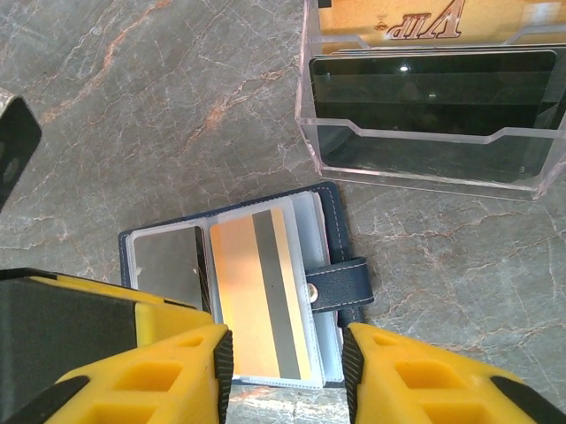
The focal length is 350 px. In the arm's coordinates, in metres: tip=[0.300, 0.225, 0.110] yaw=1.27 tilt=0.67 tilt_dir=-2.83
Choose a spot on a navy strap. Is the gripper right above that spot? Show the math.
Navy strap: at (342, 284)
Going straight down, the gripper lands at: (354, 295)
Gap right in the image ≈ -0.006 m
Gap up in the image ≈ 0.005 m
Image right, in the arm's axes = (cos(yaw), sin(yaw)) = (cos(1.27), sin(1.27)) = (0.296, 0.955)
Image up, in the arm's axes = (-sin(yaw), cos(yaw)) = (-0.955, 0.296)
Move = gap right × image right + gap up × image up = -0.006 × (0.296, 0.955) + 0.005 × (-0.955, 0.296) = (-0.007, -0.004) m
Goal = tip + move = (0.300, 0.225) + (-0.007, -0.004) = (0.293, 0.221) m
Distance to move = √((-0.007)² + (-0.004)²) = 0.008 m
Lined up (within 0.02 m)? 0.008 < 0.02, so yes
